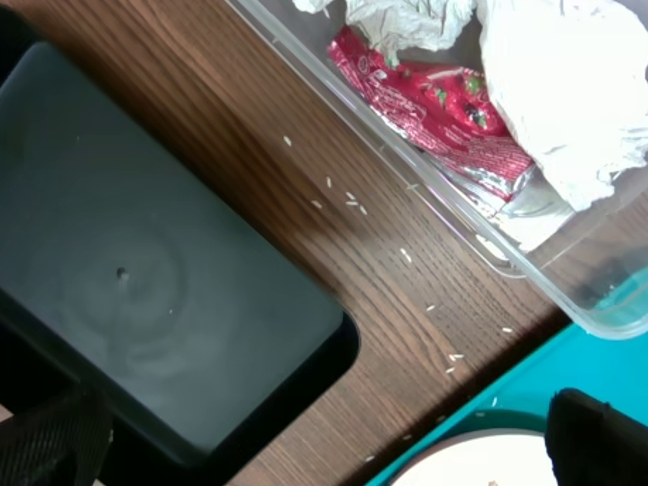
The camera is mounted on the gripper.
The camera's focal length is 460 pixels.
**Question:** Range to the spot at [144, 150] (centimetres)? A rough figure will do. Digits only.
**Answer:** 28

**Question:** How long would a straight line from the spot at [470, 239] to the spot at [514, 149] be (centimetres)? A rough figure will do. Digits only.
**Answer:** 6

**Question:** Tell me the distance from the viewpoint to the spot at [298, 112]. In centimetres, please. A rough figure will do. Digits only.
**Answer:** 27

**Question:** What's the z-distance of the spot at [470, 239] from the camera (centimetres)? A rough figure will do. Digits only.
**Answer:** 28

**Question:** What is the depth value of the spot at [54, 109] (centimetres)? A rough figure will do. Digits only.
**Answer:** 28

